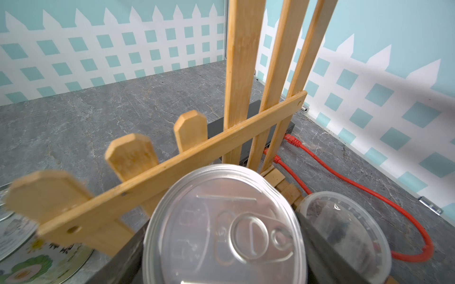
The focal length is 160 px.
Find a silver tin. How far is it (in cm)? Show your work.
Position in the image: (223, 234)
Opposite edges: (148, 224), (298, 223)
Span in pixels = √((298 − 148)² + (224 − 223)²) = 150 px
Physical span ≈ 7.6 cm
Depth = focal length × physical span ÷ span in pixels = 160 × 7.6 ÷ 150 = 8.1 cm
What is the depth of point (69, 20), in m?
0.379
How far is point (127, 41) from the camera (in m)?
0.457
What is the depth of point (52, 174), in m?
0.071
